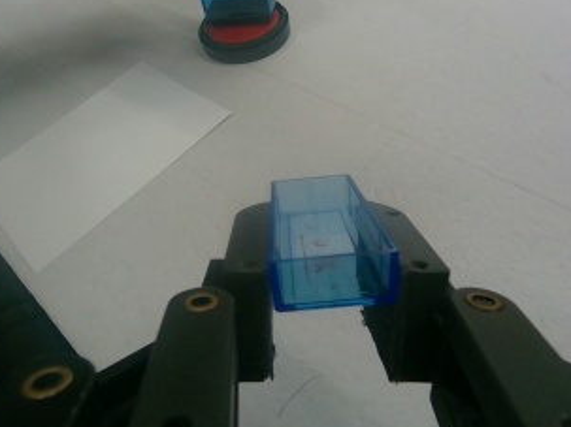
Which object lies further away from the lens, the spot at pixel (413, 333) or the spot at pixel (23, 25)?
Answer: the spot at pixel (23, 25)
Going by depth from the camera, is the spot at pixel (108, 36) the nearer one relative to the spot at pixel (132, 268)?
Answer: no
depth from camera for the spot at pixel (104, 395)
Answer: 6 cm
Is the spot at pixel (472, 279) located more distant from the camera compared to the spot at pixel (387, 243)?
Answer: yes
